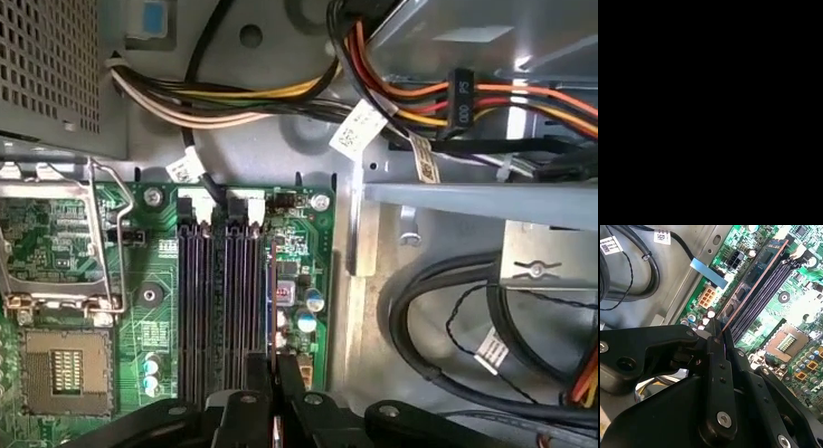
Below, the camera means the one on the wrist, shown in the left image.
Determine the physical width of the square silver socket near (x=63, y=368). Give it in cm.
4.1 centimeters

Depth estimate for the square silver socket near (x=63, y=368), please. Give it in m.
0.200 meters

